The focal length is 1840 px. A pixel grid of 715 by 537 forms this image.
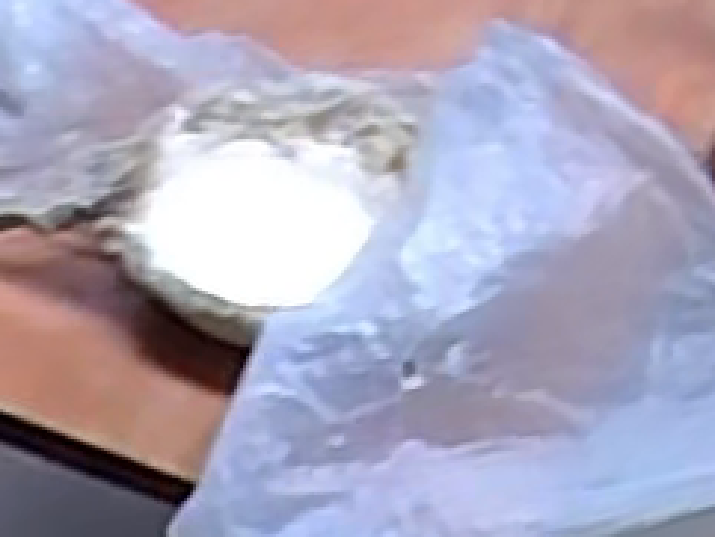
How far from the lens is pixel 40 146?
3.626ft

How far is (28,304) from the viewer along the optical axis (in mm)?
1044

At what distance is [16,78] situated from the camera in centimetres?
110.1

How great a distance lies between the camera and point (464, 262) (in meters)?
0.945

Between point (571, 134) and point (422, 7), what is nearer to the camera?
point (571, 134)

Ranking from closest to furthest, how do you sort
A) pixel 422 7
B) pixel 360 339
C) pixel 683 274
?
1. pixel 360 339
2. pixel 683 274
3. pixel 422 7

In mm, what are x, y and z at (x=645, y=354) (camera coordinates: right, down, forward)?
(157, 47, 1015)

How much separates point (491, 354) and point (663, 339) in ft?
0.385

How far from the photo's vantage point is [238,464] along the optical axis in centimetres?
90.3

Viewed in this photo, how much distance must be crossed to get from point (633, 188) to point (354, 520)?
243 mm

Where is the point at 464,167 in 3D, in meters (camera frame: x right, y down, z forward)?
(0.056, -0.053, 0.976)

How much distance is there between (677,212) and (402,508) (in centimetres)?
24.4

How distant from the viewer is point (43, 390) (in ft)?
3.255

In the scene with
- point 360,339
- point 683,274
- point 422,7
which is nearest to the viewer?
point 360,339

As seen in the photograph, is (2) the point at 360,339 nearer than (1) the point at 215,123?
Yes

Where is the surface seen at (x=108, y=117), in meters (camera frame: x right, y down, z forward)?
(-0.152, -0.092, 1.116)

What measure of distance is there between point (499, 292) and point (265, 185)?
0.684ft

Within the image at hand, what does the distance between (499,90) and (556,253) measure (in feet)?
0.356

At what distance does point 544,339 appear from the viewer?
976mm

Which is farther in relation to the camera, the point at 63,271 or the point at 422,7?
the point at 422,7

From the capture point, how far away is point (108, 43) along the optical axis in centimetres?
111.7

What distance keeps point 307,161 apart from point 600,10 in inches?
12.06

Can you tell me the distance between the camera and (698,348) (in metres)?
1.029
